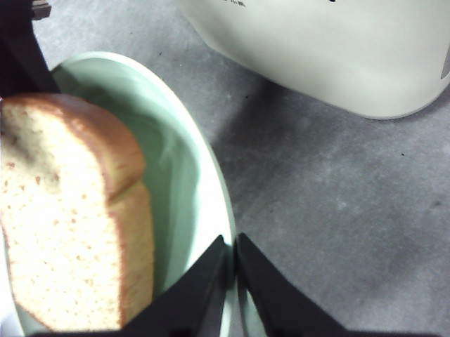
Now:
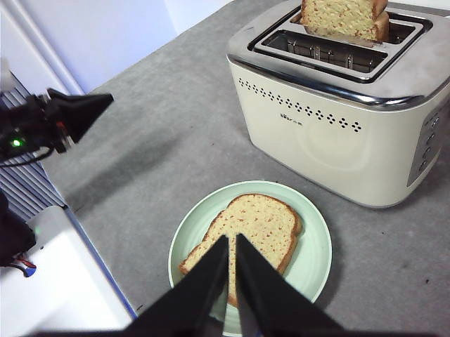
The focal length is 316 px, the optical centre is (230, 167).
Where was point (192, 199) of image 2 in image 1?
hidden
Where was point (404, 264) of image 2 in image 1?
[436, 200]
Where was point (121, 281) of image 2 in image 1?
hidden
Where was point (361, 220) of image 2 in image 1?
[369, 138]
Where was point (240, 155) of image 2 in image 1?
[195, 64]
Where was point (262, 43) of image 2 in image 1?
out of view
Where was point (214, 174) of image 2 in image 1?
hidden
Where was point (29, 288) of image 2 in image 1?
out of view
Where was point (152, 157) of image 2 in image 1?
hidden
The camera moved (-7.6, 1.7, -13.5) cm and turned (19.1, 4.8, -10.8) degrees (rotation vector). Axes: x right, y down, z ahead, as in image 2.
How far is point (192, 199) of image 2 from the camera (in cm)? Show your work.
In image 1: hidden, so can't triangulate
Depth by eye ≈ 48.7 cm
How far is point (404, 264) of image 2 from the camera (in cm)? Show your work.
In image 1: (436, 200)
Lens distortion: small
Without the rotation = (436, 200) rotated by (-19.1, -4.8, 10.8) degrees = (401, 349)
Shift in y = 349 − 264 = 85 px
Pixels from centre = 349 − 167 = 182 px
Depth = (focal length × move down − pixels from centre × move ahead) / shift = (316 × 1.7 − 182 × (-13.5)) / 85 = (537.2 − (-2457)) / 85 = 2994.2 / 85 = 35.2 cm
